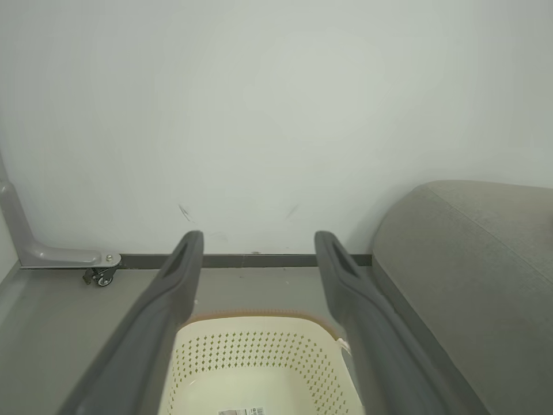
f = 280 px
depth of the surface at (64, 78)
43.1 cm

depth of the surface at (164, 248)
66.8 cm

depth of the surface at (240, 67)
48.4 cm

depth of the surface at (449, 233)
54.4 cm

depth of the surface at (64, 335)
50.1 cm

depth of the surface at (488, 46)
55.4 cm

